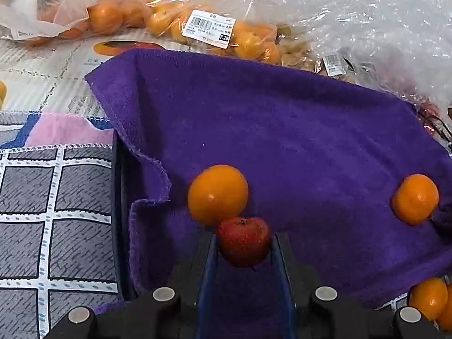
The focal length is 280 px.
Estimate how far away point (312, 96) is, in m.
0.273
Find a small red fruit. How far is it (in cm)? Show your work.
Position in the image: (244, 240)
Opposite edges: (243, 218), (243, 267)
Size in pixels = 267 - 218 = 49 px
Real size ≈ 2.1 cm
Distance from the camera = focal length × real size / size in pixels = 280 × 2.1 / 49 = 12.0 cm
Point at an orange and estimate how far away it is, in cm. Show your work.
Position in the image: (218, 193)
Opposite edges: (188, 208), (246, 181)
Size in pixels = √((246 - 188)² + (208 - 181)²) = 64 px
Real size ≈ 3.4 cm
Distance from the camera = focal length × real size / size in pixels = 280 × 3.4 / 64 = 14.9 cm
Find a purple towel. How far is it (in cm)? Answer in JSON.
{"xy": [322, 150], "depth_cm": 23.8}
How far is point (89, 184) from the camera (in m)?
0.146
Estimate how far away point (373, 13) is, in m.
0.290
